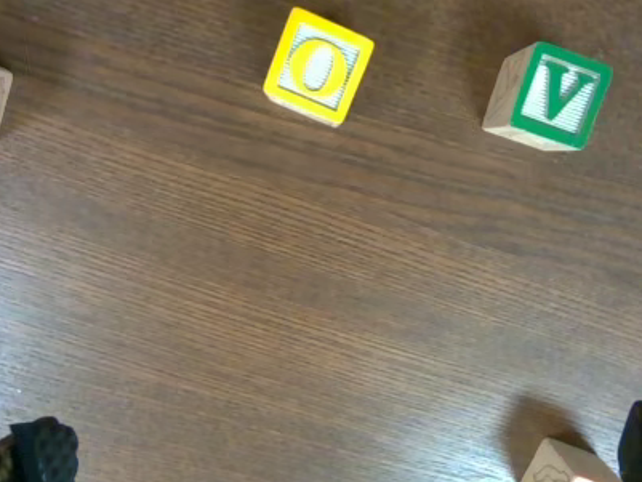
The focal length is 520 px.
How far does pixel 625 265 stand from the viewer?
22.4 cm

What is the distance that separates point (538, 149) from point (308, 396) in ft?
0.476

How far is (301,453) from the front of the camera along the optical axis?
236mm

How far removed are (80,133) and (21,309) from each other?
8.0cm

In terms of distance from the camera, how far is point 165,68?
209mm

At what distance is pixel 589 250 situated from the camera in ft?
0.729

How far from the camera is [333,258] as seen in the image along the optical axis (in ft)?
0.727

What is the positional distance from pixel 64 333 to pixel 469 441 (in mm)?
188

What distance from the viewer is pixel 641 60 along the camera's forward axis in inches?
8.30

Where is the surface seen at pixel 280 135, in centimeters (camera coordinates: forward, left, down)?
(21.4, 1.6, -4.3)

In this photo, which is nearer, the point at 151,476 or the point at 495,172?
the point at 495,172

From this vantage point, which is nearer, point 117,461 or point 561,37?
point 561,37

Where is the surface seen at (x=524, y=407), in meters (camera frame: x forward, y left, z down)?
(0.233, -0.093, 0.076)

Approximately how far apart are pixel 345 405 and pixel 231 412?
0.051 metres

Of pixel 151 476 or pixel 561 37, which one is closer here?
pixel 561 37

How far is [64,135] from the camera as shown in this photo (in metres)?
0.213

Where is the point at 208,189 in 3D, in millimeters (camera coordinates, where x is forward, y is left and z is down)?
(217, 46, -21)

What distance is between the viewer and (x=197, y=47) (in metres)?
0.208

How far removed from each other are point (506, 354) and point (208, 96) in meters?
0.169

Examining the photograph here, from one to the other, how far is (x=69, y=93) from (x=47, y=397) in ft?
0.433

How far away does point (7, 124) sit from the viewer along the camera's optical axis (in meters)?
0.212
